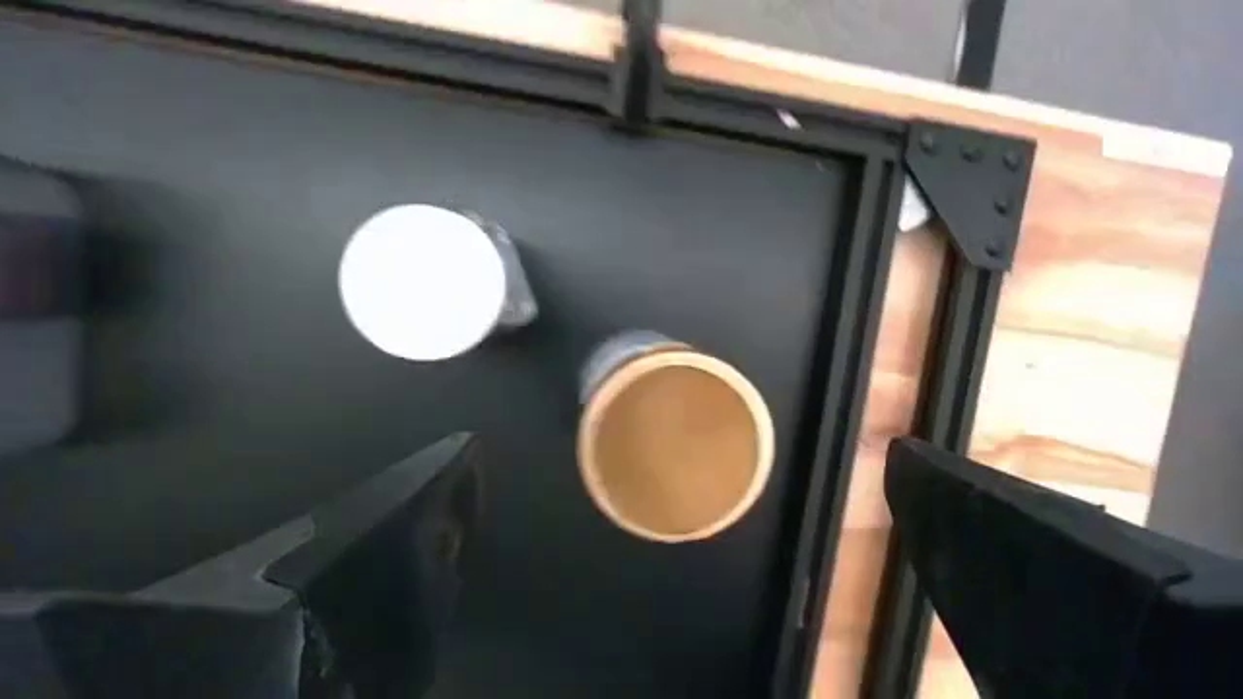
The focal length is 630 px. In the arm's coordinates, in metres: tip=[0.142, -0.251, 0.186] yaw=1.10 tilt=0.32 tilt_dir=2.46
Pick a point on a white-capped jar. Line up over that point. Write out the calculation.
White-capped jar: pixel (424, 286)
Going straight down, the gripper lands at: (642, 406)
Gap right in the image ≈ -0.066 m
Gap up in the image ≈ 0.036 m
Image right, in the arm's axes = (cos(yaw), sin(yaw)) = (cos(1.10), sin(1.10)) = (0.454, 0.891)
Image up, in the arm's axes = (-sin(yaw), cos(yaw)) = (-0.891, 0.454)
Move = gap right × image right + gap up × image up = -0.066 × (0.454, 0.891) + 0.036 × (-0.891, 0.454) = (-0.062, -0.042) m
New position = tip + move = (0.142, -0.251) + (-0.062, -0.042) = (0.080, -0.293) m
Length of the move = √((-0.062)² + (-0.042)²) = 0.075 m
Lined up to begin with (within 0.02 m)? 0.075 ≥ 0.02, so no
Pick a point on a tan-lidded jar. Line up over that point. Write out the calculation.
Tan-lidded jar: pixel (672, 445)
Going straight down, the gripper lands at: (642, 406)
Gap right in the image ≈ 0.009 m
Gap up in the image ≈ -0.012 m
Image right, in the arm's axes = (cos(yaw), sin(yaw)) = (cos(1.10), sin(1.10)) = (0.454, 0.891)
Image up, in the arm's axes = (-sin(yaw), cos(yaw)) = (-0.891, 0.454)
Move = gap right × image right + gap up × image up = 0.009 × (0.454, 0.891) + (-0.012) × (-0.891, 0.454) = (0.015, 0.003) m
New position = tip + move = (0.142, -0.251) + (0.015, 0.003) = (0.157, -0.248) m
Length of the move = √(0.015² + 0.003²) = 0.015 m
Lined up to begin with (within 0.02 m)? 0.015 < 0.02, so yes
